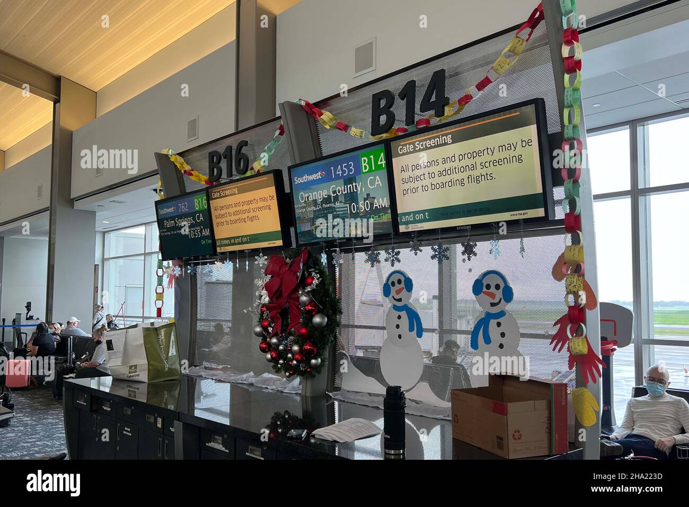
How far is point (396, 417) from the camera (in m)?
2.281
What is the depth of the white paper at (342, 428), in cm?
259.6
